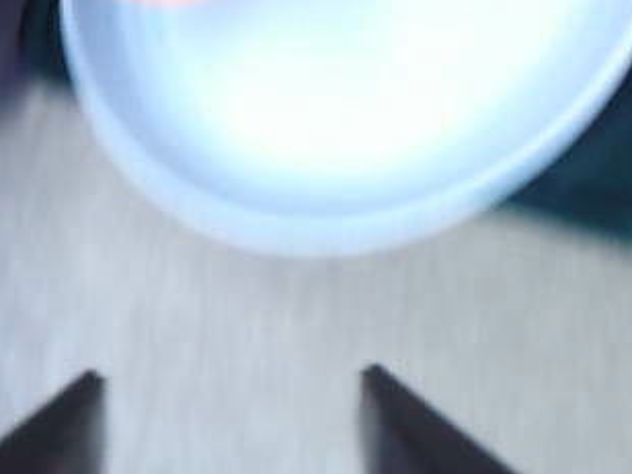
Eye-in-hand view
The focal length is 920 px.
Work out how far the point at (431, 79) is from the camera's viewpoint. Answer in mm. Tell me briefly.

The camera is separated from the point at (431, 79) by 293 mm.

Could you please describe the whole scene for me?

A pale, round dish that looks like a plate or shallow bowl fills the upper part of a blurry view, with a small pinkish patch at its top edge. Below it is a light grey surface, with dark areas at the upper left and right. Two dark gripper fingers reach in from the bottom.

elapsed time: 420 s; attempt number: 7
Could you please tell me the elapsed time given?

420 s

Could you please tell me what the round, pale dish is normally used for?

Holding or serving food

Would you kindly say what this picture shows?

It is a blurry close-up of a pale, round dish on a light grey surface, with two dark gripper fingertips at the bottom.

